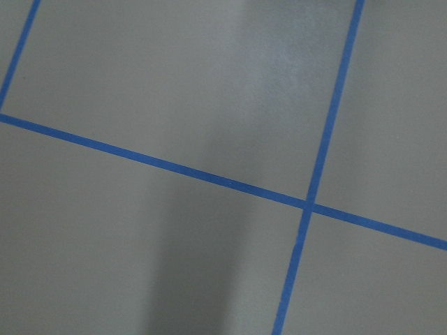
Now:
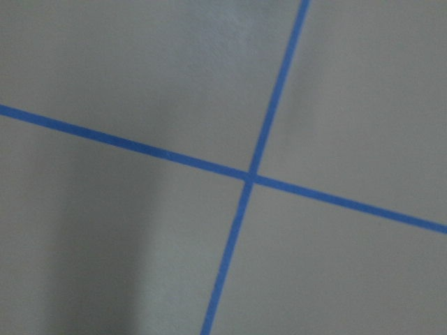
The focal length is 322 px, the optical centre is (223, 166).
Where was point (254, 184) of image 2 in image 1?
[312, 213]
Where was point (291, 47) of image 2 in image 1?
[341, 81]
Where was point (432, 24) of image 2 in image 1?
out of view
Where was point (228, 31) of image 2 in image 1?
[280, 72]
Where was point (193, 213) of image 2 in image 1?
[253, 240]
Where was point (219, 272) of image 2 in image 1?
[280, 300]
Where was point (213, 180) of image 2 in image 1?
[271, 208]
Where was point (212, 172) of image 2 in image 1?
[270, 200]
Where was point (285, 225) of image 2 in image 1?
[346, 253]
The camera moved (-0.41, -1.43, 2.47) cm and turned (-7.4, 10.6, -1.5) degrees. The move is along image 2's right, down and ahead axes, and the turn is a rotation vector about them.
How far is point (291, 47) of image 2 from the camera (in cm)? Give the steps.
Match in image 1: (341, 81)
Lens distortion: small
Corrected for the turn = (341, 81) rotated by (7.4, -10.6, 1.5) degrees = (283, 43)
Disparity in x = 283 - 291 = -8 px, too small to triangulate
Depth: about 35.8 cm
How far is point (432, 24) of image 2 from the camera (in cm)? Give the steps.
Match in image 1: out of view, so can't triangulate
Depth: about 37.9 cm
